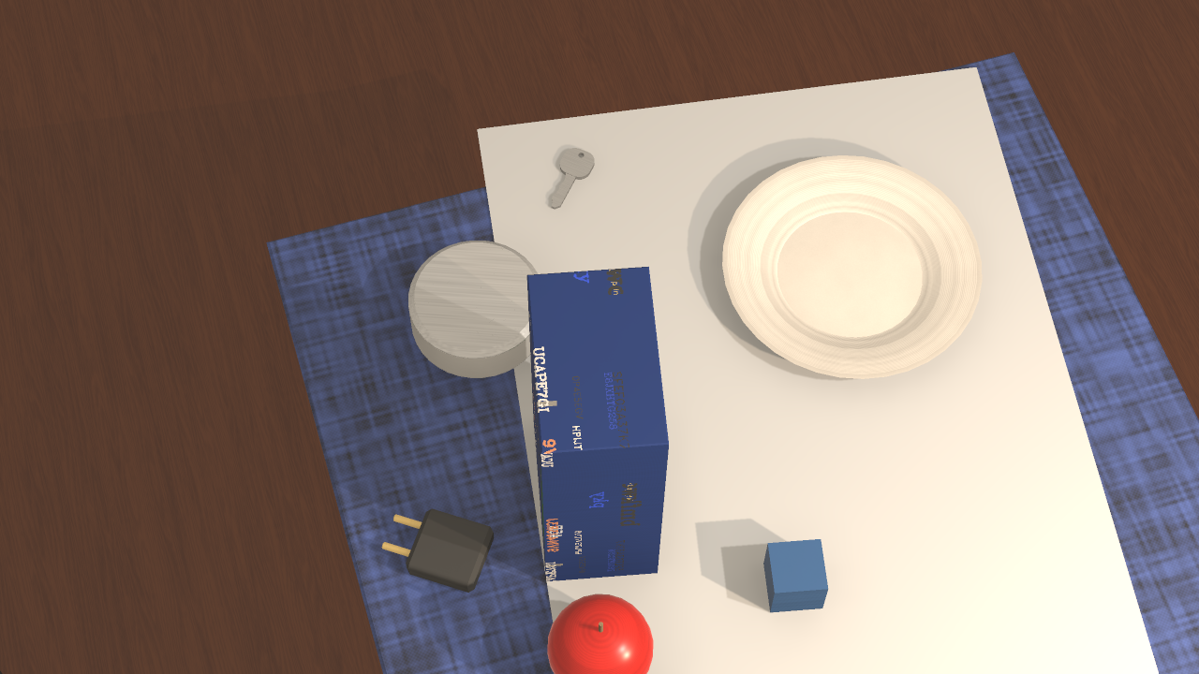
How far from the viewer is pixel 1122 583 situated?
121.7 centimetres

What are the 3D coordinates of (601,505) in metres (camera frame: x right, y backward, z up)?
(0.001, -1.123, -0.093)

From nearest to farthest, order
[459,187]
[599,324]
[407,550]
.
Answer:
[599,324]
[407,550]
[459,187]

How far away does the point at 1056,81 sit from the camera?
241.8 cm

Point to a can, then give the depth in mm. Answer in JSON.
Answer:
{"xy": [472, 309], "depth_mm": 1264}

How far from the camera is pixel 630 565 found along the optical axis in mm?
1203

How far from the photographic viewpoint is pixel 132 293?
7.442 feet

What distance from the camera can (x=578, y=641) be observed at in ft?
3.741

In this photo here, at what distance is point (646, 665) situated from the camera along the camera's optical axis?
3.783ft

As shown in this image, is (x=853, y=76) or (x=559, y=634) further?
(x=853, y=76)

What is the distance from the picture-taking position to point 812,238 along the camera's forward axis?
1.327 meters

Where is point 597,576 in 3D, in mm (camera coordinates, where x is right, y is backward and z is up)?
(-1, -1213, -143)

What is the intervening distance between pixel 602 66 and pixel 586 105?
5.9 cm

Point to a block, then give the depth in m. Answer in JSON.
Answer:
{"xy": [795, 576], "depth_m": 1.184}

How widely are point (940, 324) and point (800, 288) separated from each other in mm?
92

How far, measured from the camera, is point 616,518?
1139mm

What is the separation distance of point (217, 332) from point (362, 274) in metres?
0.967

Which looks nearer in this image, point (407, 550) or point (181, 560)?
point (407, 550)

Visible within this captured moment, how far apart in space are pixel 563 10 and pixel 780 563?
138.7 cm
